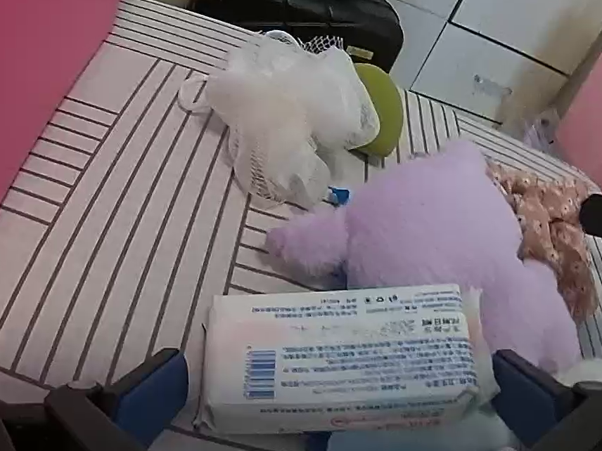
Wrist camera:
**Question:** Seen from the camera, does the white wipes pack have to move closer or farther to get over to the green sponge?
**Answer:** Farther

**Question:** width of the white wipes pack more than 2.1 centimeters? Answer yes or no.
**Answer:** Yes

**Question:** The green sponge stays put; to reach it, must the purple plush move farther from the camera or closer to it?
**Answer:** Farther

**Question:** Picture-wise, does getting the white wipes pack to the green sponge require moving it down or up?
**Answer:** Up

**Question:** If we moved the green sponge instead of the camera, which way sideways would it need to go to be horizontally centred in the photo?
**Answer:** Left

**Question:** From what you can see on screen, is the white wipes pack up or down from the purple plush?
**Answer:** Down

